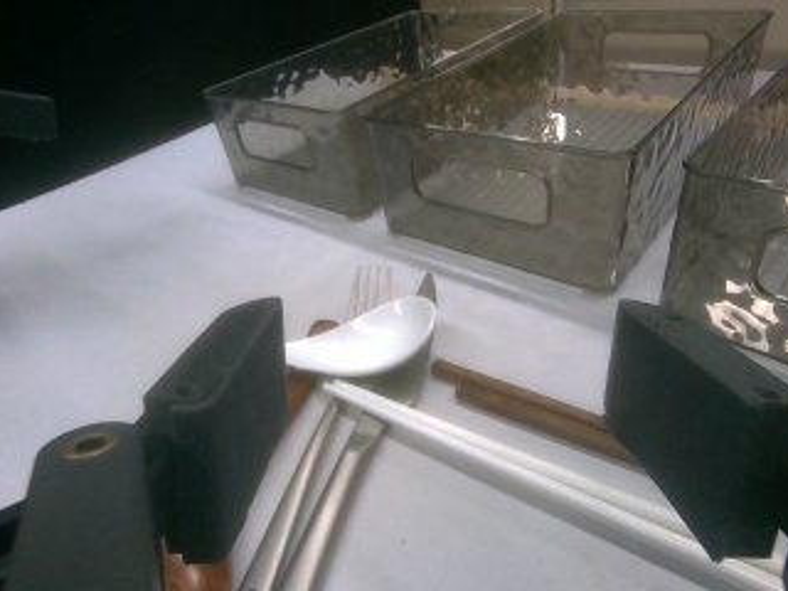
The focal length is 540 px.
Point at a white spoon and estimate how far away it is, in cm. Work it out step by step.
Location: (377, 338)
Edge pixels: (303, 370), (435, 317)
Size in pixels = √((435 - 303)² + (370 - 317)²) = 142 px
Real size ≈ 6.5 cm
Depth = focal length × real size / size in pixels = 540 × 6.5 / 142 = 24.7 cm
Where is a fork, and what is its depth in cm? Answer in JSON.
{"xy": [370, 284], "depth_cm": 30.9}
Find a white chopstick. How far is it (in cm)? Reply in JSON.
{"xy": [619, 510], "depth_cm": 18.1}
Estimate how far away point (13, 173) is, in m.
0.498
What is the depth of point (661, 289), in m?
0.269
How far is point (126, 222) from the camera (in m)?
0.422
